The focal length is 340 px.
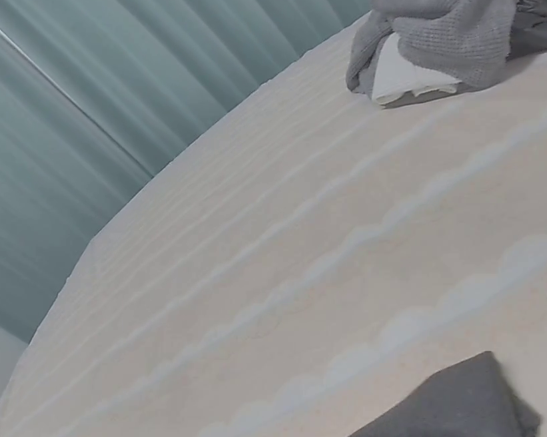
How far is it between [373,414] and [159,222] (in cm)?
54.3

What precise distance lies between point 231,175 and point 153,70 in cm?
110.6

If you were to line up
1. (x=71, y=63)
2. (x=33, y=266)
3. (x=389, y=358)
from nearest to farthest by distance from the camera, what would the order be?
(x=389, y=358) < (x=71, y=63) < (x=33, y=266)

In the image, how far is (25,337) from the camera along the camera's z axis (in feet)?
6.427

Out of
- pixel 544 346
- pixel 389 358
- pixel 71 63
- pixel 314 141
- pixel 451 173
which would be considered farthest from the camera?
pixel 71 63

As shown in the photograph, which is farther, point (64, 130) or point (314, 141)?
point (64, 130)

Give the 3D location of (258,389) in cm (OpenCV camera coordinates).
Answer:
(-0.8, 8.3, 15.6)

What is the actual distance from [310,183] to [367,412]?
0.700ft

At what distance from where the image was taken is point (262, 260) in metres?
0.251

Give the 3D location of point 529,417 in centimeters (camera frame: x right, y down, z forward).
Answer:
(7.7, 5.3, 7.5)

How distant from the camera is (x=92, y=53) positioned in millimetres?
1309

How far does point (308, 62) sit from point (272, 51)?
529 millimetres

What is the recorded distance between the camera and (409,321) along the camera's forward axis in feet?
0.434

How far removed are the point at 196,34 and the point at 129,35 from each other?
25.9 cm

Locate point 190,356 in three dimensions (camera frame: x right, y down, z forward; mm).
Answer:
(-58, 91, 220)

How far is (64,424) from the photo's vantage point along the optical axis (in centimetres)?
28.4

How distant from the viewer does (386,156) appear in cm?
25.1

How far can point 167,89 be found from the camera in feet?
4.611

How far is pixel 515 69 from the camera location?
239 mm

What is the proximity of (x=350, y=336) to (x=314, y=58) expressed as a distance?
892mm

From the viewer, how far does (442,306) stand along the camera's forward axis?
128 millimetres

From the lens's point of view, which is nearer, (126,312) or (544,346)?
(544,346)

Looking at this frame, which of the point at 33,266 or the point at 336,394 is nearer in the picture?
the point at 336,394
